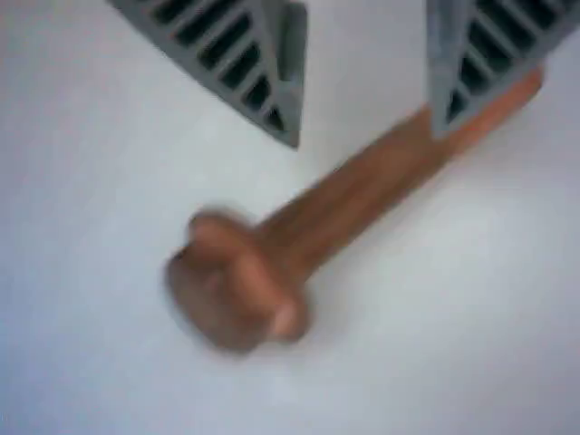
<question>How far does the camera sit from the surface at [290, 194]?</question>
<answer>16.3 cm</answer>
